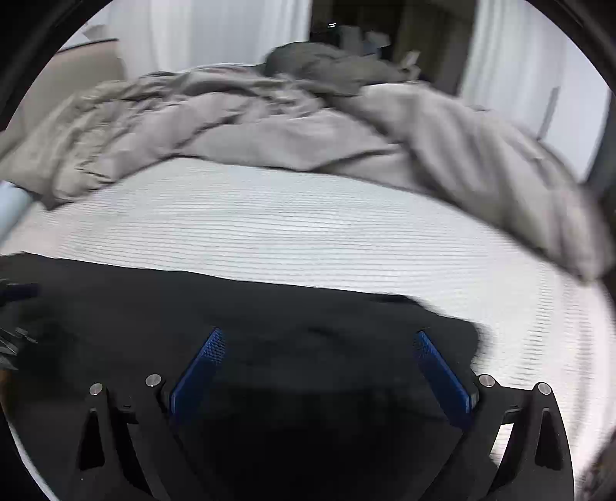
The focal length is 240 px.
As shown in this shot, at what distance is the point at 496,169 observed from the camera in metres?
0.254

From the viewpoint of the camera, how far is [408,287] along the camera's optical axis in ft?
0.744

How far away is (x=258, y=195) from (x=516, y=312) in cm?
37.7

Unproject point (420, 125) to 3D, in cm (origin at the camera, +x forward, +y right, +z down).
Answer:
(30.5, 16.7, -21.6)

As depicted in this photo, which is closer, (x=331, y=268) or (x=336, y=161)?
(x=331, y=268)

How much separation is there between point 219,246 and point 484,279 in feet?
1.044

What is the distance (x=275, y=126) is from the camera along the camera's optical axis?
1.234 feet

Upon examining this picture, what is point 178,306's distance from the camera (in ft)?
0.570

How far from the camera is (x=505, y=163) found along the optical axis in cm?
24.4

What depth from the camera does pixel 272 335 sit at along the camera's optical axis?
0.174m

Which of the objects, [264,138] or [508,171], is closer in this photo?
[508,171]

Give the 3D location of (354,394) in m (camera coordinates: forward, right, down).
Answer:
(0.148, 0.027, 0.094)

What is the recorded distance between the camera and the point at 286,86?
396 mm

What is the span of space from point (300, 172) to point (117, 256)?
12.25 inches

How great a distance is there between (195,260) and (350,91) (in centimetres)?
39.6

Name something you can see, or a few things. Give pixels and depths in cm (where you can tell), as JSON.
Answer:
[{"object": "pale curtains", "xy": [216, 34]}, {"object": "duvet", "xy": [481, 153], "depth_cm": 26.3}]

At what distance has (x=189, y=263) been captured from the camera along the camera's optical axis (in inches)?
8.84

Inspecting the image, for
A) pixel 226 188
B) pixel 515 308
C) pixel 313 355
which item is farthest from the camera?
pixel 226 188
